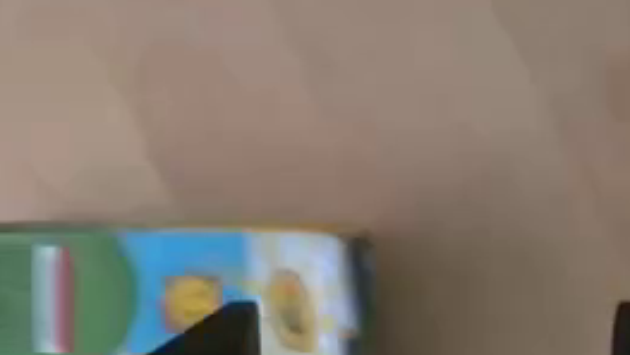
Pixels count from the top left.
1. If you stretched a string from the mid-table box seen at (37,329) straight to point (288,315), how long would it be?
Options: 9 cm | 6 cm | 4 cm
6 cm
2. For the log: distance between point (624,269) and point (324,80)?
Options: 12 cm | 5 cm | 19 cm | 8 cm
8 cm
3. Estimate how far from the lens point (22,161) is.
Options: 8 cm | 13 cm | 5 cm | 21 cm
21 cm
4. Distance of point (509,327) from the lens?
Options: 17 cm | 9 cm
17 cm
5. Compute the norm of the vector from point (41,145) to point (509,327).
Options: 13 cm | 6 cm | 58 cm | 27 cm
13 cm
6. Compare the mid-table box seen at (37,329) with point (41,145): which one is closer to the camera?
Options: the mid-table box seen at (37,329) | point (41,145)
the mid-table box seen at (37,329)
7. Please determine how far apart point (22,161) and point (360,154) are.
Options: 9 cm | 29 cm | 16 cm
9 cm
